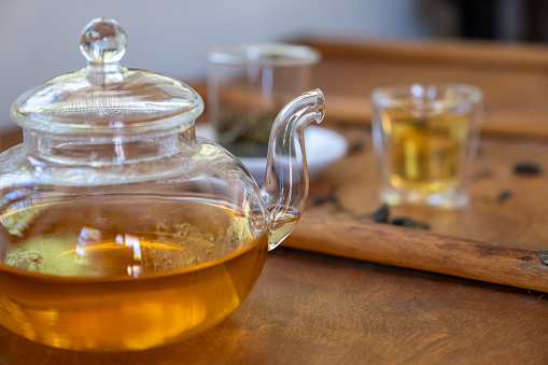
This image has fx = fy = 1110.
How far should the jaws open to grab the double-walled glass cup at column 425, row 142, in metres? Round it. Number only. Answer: 0.06
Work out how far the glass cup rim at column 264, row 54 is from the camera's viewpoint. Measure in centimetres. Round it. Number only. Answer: 74
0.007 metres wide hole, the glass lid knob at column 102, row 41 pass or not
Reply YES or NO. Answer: NO.
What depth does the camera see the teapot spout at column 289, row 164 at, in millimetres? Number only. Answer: 451
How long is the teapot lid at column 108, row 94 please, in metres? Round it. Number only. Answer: 0.07
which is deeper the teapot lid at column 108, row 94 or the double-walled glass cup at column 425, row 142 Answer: double-walled glass cup
